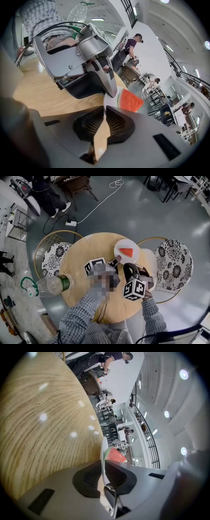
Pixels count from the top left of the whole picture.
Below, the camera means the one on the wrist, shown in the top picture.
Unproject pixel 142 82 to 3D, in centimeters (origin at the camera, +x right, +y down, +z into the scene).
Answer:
(237.0, 1.3, 270.7)

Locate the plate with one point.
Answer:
[109,100]

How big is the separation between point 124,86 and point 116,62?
3.767 ft

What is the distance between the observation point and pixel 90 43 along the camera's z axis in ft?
0.271

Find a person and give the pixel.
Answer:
[131, 46]

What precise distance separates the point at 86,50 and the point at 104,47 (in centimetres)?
3.9

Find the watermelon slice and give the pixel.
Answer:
[130, 100]

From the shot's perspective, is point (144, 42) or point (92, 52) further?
point (144, 42)

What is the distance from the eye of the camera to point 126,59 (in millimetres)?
2645

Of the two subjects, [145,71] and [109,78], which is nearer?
[109,78]

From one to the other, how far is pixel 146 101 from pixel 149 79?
1.089 metres

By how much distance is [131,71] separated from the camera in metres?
1.037

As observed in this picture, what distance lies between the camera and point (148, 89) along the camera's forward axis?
2.136 metres

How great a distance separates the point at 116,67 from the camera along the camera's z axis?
4.298 feet

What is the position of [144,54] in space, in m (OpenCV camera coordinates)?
(2.150, -1.521, 2.100)

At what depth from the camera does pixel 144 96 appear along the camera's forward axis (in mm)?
1882

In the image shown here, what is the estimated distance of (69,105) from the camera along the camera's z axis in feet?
0.312

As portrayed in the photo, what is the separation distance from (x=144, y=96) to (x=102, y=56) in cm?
252.8

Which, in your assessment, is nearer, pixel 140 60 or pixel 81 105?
pixel 81 105

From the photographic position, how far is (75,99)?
110 millimetres
